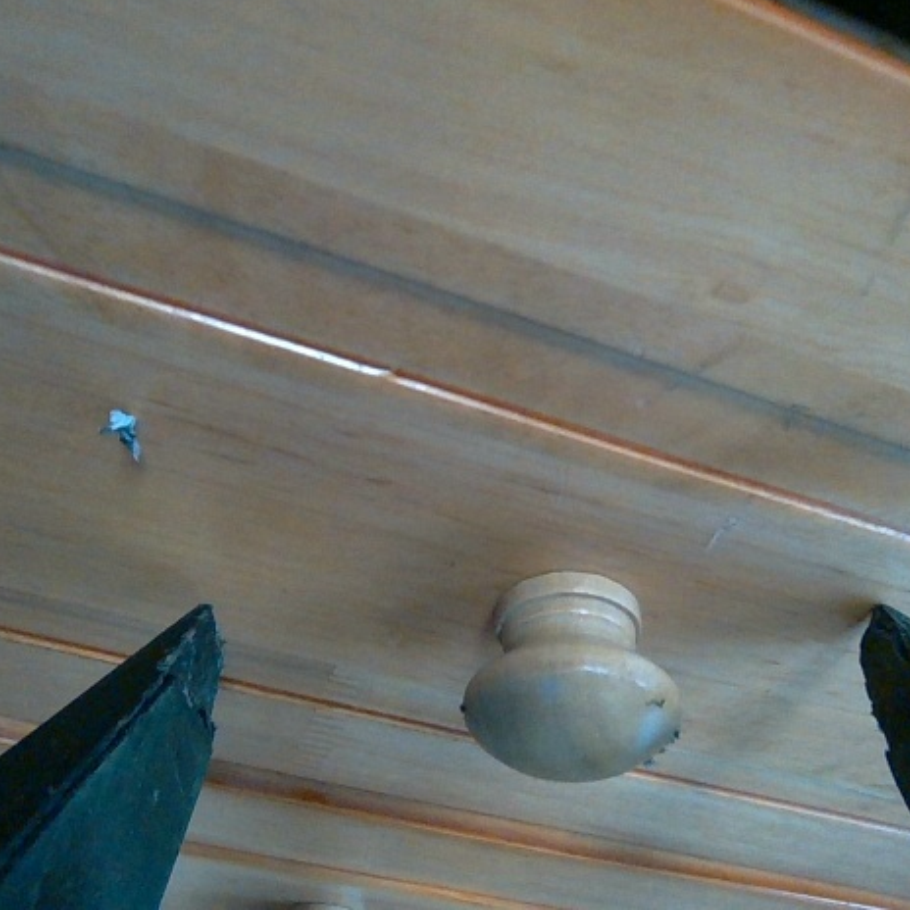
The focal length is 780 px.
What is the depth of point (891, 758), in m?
0.09
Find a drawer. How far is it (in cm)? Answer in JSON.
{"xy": [426, 303], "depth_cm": 7.1}
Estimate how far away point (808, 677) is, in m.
0.11
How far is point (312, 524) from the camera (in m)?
0.09
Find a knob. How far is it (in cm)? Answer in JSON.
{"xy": [571, 685], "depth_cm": 8.6}
